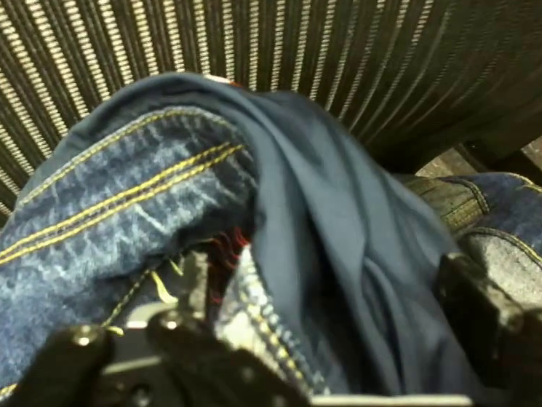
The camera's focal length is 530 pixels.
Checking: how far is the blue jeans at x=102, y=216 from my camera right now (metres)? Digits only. 0.160
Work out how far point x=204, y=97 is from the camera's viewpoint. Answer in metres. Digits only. 0.142
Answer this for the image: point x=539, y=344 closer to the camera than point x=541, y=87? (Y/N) Y
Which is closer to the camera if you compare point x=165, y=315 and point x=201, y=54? point x=165, y=315
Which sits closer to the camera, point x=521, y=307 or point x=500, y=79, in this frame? point x=521, y=307
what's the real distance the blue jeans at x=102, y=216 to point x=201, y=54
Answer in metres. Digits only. 0.072
